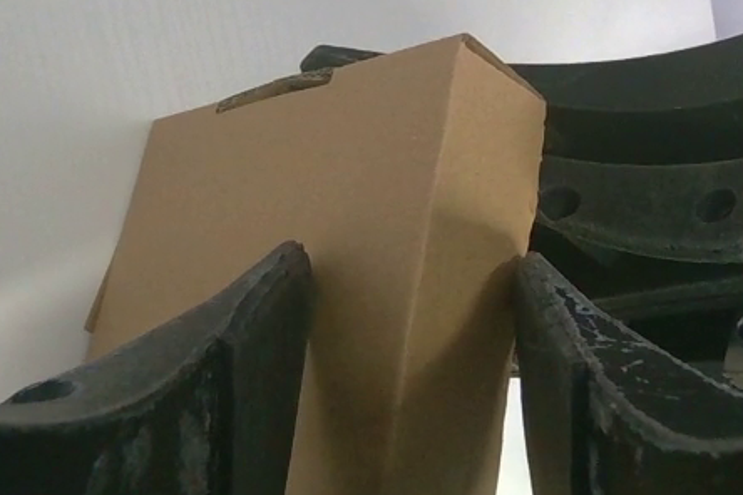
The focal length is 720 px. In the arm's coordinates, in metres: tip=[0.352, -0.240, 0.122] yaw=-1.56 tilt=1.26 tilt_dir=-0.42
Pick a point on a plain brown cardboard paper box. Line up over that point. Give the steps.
Plain brown cardboard paper box: pixel (375, 164)
Spot straight below the gripper: (415, 261)
Gap right in the picture ≈ -0.010 m
Gap up in the picture ≈ 0.018 m
Picture right, in the arm's axes = (cos(yaw), sin(yaw)) = (cos(-1.56), sin(-1.56)) = (0.011, -1.000)
Picture up, in the arm's axes = (-sin(yaw), cos(yaw)) = (1.000, 0.011)
Move = gap right · picture right + gap up · picture up = -0.010 · (0.011, -1.000) + 0.018 · (1.000, 0.011) = (0.018, 0.010) m
Goal = tip + move = (0.352, -0.240) + (0.018, 0.010) = (0.370, -0.230) m
Distance to move = √(0.018² + 0.010²) = 0.021 m
Lined up before the move (within 0.02 m)? 0.021 ≥ 0.02, so no
